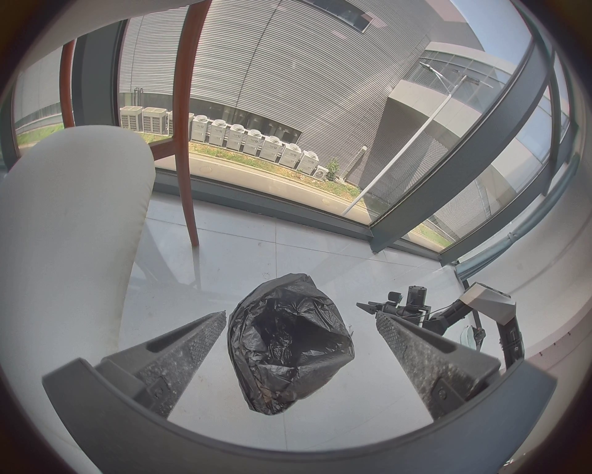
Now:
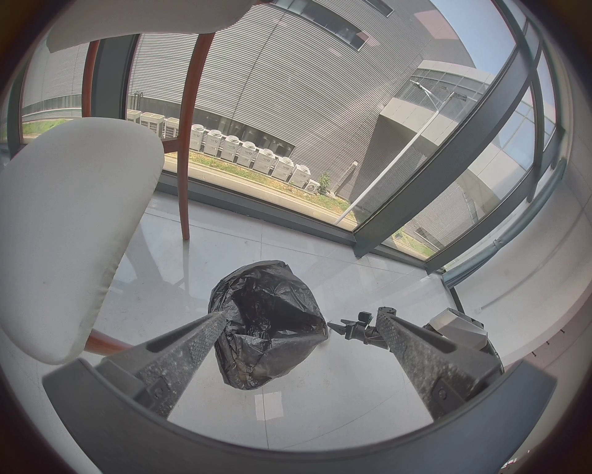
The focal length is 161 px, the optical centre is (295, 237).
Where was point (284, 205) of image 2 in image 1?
[297, 200]
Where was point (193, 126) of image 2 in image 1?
[196, 117]
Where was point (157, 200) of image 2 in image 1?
[161, 202]
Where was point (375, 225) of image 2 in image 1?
[392, 219]
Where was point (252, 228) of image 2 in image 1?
[265, 227]
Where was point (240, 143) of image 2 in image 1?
[246, 131]
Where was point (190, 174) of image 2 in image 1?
[193, 172]
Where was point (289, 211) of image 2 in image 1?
[302, 206]
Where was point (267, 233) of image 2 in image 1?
[281, 232]
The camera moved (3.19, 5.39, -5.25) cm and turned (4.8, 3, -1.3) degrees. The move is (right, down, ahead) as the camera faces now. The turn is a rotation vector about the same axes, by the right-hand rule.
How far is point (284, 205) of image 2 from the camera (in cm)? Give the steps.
Match in image 1: (297, 200)
Lens distortion: small
Corrected for the turn = (297, 200) rotated by (-4.8, -3, 1.3) degrees = (289, 214)
Disparity in y = 214 - 205 = 9 px, too small to triangulate
Depth by eye ≈ 85.5 cm
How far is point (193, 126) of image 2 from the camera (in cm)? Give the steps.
Match in image 1: (196, 117)
Lens distortion: too large to triangulate
Depth by eye ≈ 48.3 cm
